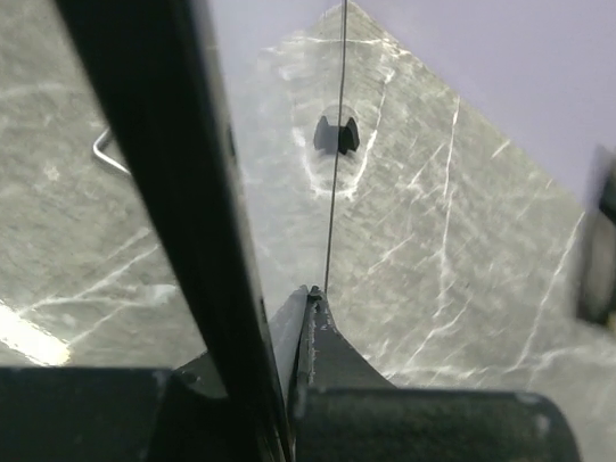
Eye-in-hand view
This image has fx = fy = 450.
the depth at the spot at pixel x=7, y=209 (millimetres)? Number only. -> 270
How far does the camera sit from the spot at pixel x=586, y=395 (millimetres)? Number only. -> 452
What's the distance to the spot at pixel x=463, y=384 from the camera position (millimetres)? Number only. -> 382
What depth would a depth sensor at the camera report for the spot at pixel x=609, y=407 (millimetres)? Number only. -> 462
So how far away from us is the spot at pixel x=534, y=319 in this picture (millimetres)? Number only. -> 463
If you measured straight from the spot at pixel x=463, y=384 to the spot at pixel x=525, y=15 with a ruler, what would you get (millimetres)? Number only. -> 399
